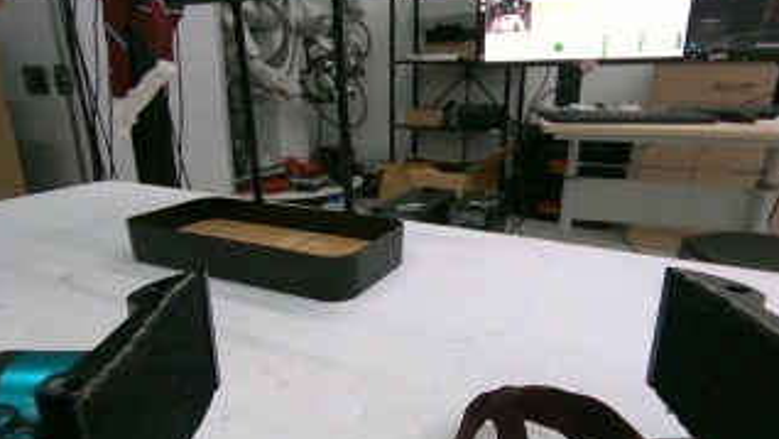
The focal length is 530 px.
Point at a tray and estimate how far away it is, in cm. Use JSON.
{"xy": [270, 261], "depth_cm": 34.2}
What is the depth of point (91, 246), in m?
0.443
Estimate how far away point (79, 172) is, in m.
2.163
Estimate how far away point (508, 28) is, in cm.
164.0
